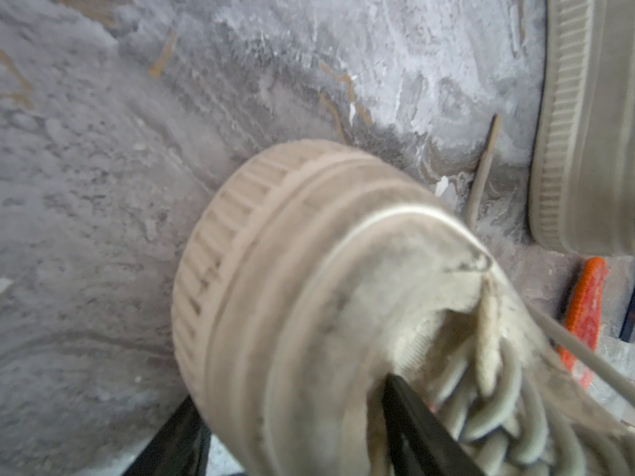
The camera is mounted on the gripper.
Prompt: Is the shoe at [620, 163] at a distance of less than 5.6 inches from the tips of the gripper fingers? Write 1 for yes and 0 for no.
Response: 0

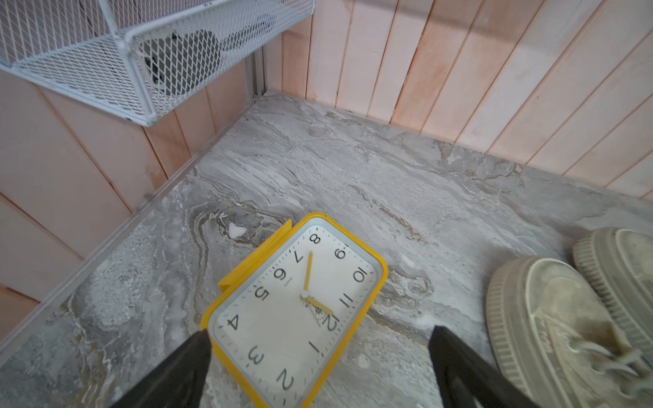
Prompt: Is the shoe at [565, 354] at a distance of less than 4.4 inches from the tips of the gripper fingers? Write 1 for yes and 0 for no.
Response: 0

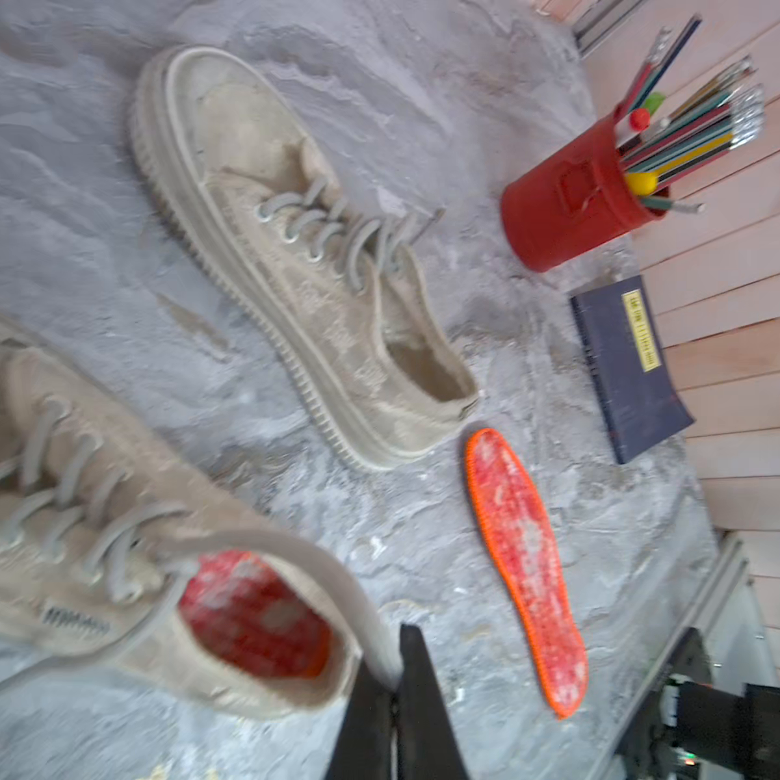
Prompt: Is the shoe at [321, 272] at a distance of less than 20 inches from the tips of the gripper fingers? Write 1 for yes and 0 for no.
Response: 1

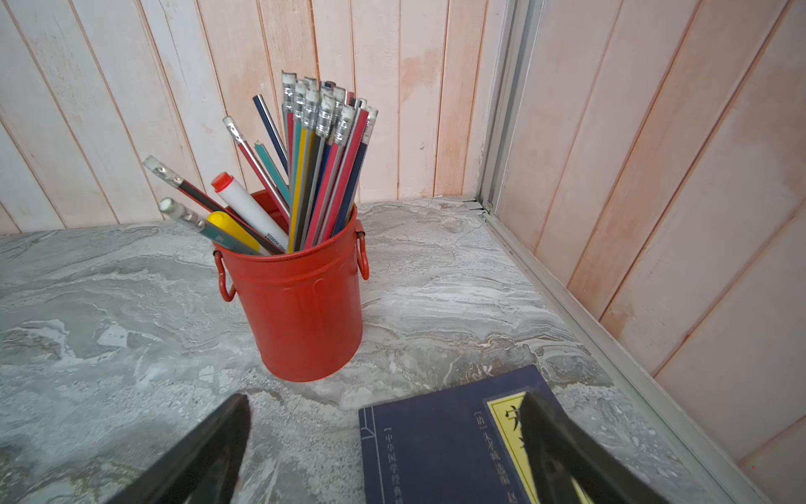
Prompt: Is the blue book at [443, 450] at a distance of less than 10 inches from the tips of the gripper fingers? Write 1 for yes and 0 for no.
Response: 1

